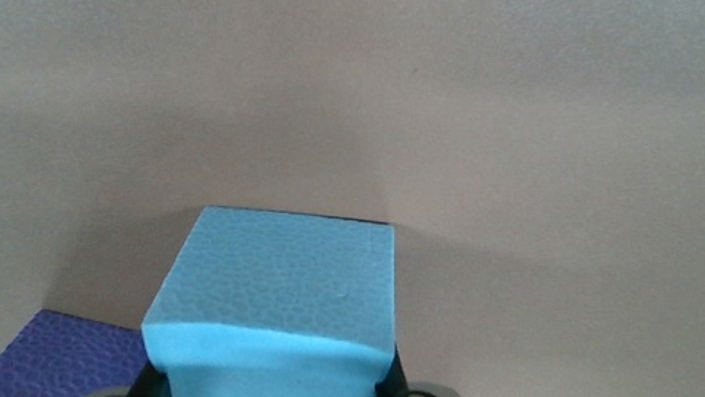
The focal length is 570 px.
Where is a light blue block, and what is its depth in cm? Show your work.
Location: (270, 321)
Edge pixels: (146, 351), (393, 351)
Apparent size = 393 − 146 = 247 px
Real size ≈ 5.4 cm
Depth = focal length × real size / apparent size = 570 × 5.4 / 247 = 12.5 cm
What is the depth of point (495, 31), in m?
0.155
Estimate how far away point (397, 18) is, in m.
0.155
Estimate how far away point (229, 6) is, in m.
0.157
